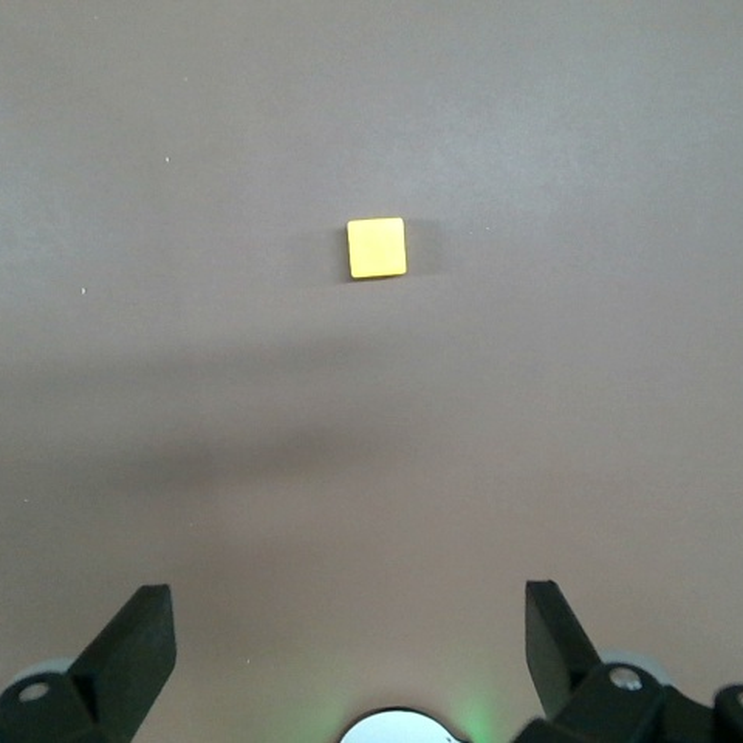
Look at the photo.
- the move, not forward, that aims the claw at the yellow block located at <376, 240>?
(a) right: 0.3 centimetres, down: 13.5 centimetres
(b) right: 0.3 centimetres, up: 13.5 centimetres
- b
- I'd like the distance from the camera to the yellow block located at <376, 240>.
(a) 216.0 centimetres
(b) 108.3 centimetres
(c) 27.2 centimetres
(d) 54.3 centimetres
- d
